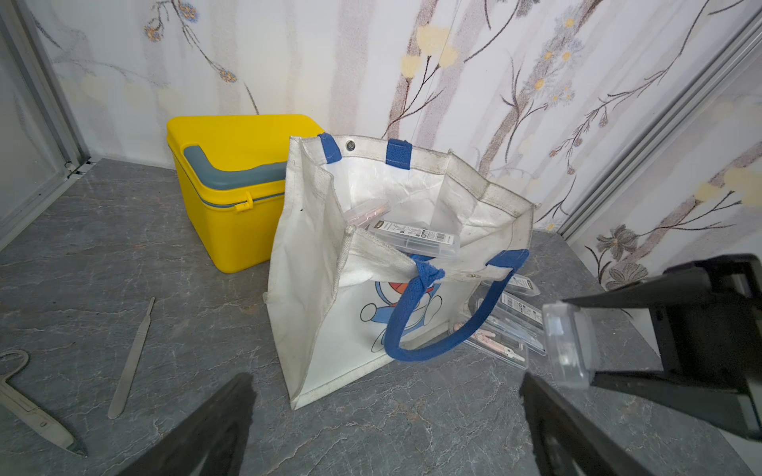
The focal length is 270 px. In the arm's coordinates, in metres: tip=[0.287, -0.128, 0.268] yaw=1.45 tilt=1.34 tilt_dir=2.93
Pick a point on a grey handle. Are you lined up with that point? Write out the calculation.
Grey handle: pixel (228, 180)
Where the gripper would land if lowered vertically: below the picture
Gap right in the picture ~ -0.147 m
Gap up in the picture ~ 0.221 m
Picture right, in the arm's axes = (cos(yaw), sin(yaw)) = (cos(1.45), sin(1.45)) = (0.121, 0.993)
Picture up, in the arm's axes = (-sin(yaw), cos(yaw)) = (-0.993, 0.121)
Move = gap right * picture right + gap up * picture up = -0.147 * (0.121, 0.993) + 0.221 * (-0.993, 0.121) = (-0.237, -0.119) m
New position = tip + move = (0.287, -0.128) + (-0.237, -0.119) = (0.050, -0.247) m
Distance to move = sqrt((-0.237)**2 + (-0.119)**2) = 0.265 m
Lined up (within 0.02 m)? 0.265 >= 0.02, so no
